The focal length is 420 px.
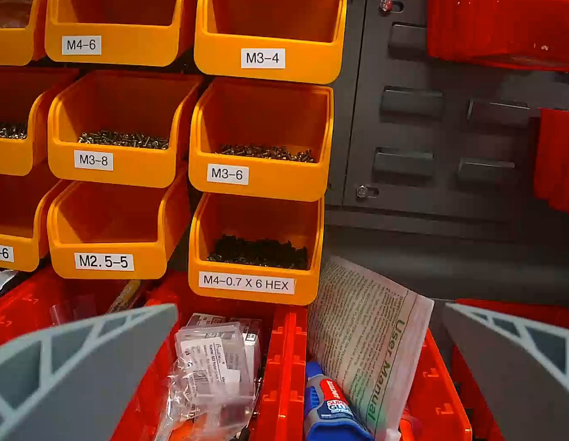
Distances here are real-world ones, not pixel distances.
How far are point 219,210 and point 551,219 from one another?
28.9cm

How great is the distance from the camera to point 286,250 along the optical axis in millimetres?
334

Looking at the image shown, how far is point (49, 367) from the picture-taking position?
0.244 feet

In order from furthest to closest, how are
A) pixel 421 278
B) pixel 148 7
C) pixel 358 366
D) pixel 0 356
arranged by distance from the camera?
pixel 421 278 > pixel 148 7 > pixel 358 366 > pixel 0 356

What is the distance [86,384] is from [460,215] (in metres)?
0.330

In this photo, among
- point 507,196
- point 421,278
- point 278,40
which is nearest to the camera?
point 278,40

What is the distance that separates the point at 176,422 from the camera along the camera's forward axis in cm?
29.3

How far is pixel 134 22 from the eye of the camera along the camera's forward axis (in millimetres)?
308

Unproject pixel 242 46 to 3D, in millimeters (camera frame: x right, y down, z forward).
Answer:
(-26, -105, 243)

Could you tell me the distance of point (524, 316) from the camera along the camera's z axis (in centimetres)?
32.7

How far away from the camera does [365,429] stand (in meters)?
0.241

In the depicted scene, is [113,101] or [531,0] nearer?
[531,0]

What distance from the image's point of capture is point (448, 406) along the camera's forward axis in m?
0.225

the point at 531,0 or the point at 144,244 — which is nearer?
the point at 531,0

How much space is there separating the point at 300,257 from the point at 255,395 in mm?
106

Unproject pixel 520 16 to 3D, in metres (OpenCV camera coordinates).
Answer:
(0.107, -0.092, 0.168)

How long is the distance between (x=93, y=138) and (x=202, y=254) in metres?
0.122

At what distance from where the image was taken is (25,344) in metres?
0.076

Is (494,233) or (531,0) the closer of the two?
(531,0)

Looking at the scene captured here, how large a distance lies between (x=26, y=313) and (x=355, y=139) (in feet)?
0.933

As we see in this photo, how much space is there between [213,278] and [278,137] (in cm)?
12.2

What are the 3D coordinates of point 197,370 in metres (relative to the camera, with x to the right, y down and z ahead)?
(-0.061, 0.106, 0.291)

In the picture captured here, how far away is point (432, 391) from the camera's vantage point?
248 mm
